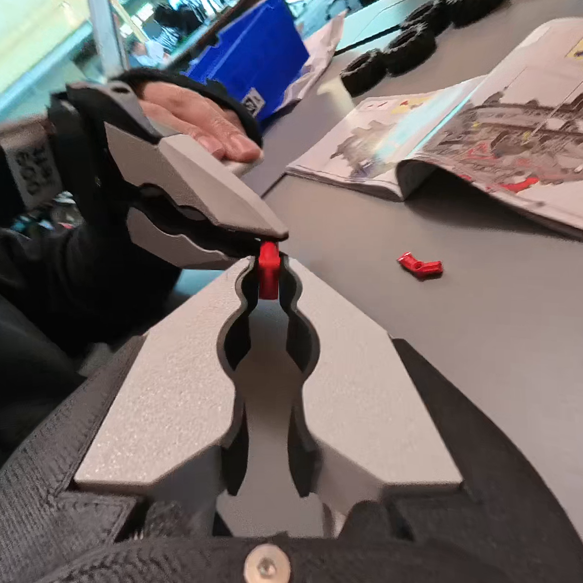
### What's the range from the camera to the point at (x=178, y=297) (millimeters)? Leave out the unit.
407

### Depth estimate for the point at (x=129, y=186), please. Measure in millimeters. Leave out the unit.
205

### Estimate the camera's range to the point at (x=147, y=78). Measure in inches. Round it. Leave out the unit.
9

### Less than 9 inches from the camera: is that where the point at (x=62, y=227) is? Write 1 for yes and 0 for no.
0

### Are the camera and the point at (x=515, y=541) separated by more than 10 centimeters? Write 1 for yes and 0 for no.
0

